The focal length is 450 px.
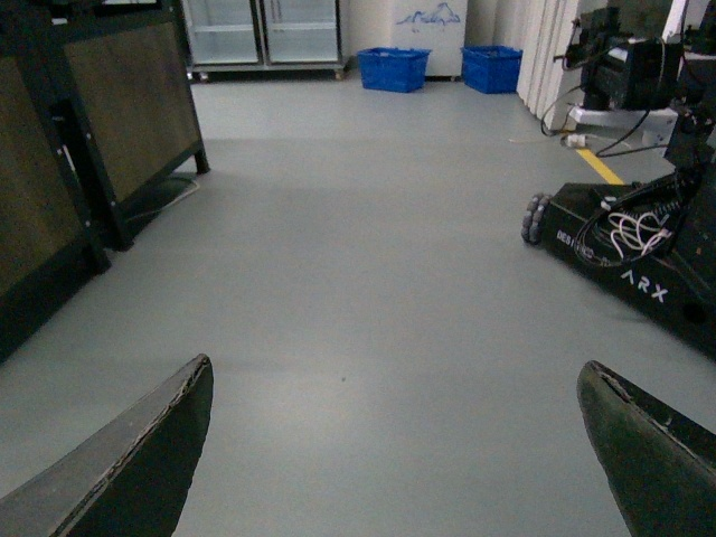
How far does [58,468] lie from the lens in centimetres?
6.6

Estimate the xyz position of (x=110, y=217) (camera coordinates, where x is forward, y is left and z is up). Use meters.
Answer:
(1.305, 0.732, 0.166)

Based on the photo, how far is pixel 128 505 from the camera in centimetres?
6.9

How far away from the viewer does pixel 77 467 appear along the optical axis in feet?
0.21

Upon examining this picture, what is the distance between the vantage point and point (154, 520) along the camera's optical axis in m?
0.08

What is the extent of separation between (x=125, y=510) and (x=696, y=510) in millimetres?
89

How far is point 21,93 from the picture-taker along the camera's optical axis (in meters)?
1.01

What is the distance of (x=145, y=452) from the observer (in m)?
0.07

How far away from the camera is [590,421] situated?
0.10 meters

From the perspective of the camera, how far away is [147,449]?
7.2 centimetres

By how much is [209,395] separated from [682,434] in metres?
0.09

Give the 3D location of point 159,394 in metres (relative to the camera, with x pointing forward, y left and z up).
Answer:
(0.082, 0.037, -0.022)

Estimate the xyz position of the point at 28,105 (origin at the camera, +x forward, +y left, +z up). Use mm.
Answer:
(1028, 769, 392)

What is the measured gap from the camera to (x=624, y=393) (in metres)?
0.08

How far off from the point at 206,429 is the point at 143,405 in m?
0.02
